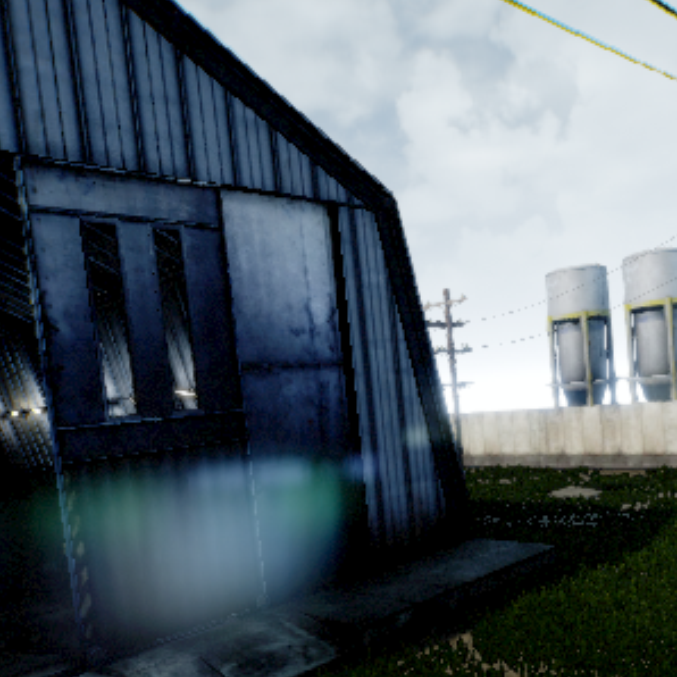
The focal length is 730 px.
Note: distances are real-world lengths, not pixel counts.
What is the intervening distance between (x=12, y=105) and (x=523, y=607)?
15665 millimetres

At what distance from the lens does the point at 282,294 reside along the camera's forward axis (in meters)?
19.7

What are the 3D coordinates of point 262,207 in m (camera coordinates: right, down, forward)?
(-1.89, -3.19, 19.68)

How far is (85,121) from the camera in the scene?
55.4 feet

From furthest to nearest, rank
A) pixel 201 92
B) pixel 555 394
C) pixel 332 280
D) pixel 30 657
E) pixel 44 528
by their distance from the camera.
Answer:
pixel 555 394, pixel 44 528, pixel 332 280, pixel 201 92, pixel 30 657

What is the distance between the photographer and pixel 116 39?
17.7 meters

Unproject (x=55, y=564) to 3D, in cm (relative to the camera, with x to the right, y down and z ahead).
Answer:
(-857, 699, 2202)

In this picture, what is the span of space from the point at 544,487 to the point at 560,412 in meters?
7.67

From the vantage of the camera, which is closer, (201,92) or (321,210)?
(201,92)

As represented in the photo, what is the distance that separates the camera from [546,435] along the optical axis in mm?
43334

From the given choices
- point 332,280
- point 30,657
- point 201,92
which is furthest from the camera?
point 332,280

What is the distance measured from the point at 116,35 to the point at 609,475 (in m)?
30.4

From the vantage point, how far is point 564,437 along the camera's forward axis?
4238cm

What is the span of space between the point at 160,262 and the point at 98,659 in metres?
19.3

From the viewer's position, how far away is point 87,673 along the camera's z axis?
14.6 metres

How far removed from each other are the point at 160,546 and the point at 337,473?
5671 millimetres

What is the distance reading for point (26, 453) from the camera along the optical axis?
51.8 meters

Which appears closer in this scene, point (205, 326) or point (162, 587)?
point (162, 587)

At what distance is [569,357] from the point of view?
161ft

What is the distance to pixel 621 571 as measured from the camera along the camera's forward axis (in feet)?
61.2

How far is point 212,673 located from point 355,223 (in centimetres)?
1295

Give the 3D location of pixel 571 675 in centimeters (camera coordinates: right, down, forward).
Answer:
(447, 649, 1287)

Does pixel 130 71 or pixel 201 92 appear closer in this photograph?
pixel 130 71
